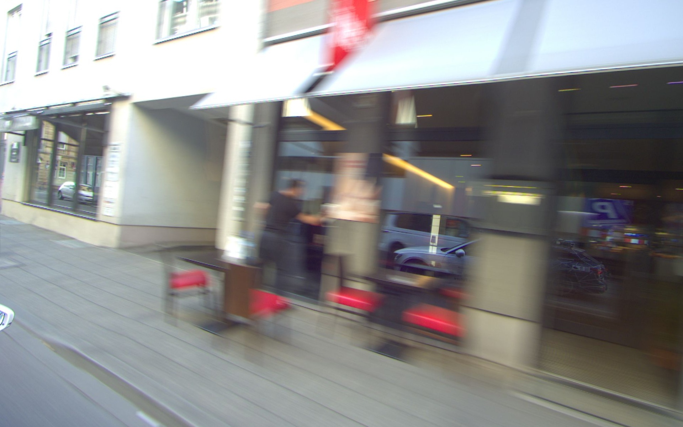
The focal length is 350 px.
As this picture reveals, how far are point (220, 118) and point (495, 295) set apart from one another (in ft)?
12.7

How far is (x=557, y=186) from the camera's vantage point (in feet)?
11.4

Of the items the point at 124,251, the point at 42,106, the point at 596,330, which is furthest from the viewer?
the point at 42,106

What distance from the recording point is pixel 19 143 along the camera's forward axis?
10559 mm

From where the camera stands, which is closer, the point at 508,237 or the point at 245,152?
the point at 508,237

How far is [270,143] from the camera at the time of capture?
5.25m

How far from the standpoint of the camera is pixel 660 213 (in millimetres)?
4579

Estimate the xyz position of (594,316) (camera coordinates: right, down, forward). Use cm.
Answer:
(447, 159, 623)

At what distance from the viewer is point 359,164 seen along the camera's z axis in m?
4.42

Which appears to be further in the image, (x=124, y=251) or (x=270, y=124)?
(x=124, y=251)

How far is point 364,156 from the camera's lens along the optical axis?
4.39 meters

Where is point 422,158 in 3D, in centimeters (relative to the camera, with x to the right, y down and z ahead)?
(217, -168, 956)

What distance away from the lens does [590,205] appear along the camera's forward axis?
7.90 meters

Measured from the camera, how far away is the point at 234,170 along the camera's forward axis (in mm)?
5588

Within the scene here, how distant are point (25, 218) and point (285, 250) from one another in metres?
9.96

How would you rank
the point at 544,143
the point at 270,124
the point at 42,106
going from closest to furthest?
the point at 544,143
the point at 270,124
the point at 42,106

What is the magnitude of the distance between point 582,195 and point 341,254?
6486mm

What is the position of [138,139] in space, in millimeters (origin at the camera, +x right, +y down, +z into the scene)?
(-4421, -1736, 7575)

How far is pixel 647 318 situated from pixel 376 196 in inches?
153

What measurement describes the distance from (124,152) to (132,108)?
2.99 feet

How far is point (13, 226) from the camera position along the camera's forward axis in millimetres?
9846

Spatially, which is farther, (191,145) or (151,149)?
(191,145)

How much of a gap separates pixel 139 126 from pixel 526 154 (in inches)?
297
